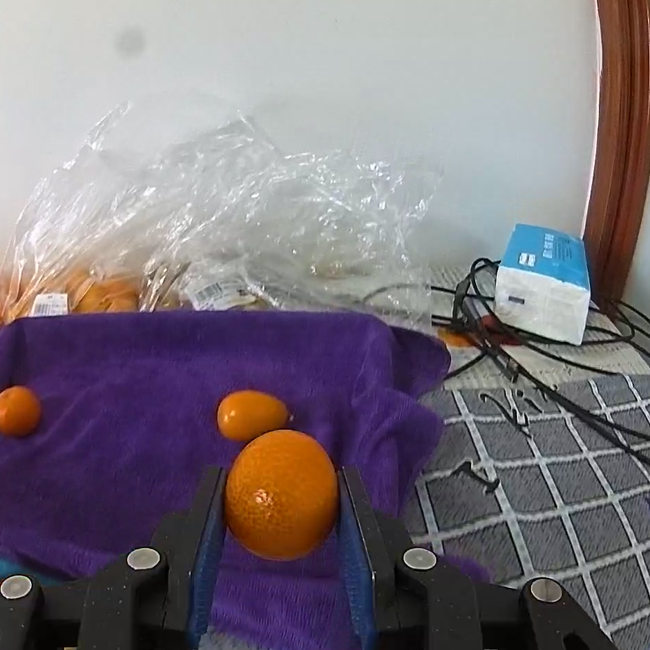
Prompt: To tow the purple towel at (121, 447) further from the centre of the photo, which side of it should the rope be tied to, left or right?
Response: left

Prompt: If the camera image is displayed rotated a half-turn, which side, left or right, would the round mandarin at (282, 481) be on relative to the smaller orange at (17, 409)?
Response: left

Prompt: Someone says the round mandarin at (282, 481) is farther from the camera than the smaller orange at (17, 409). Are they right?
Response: no

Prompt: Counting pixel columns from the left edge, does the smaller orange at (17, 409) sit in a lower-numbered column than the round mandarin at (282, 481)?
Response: yes

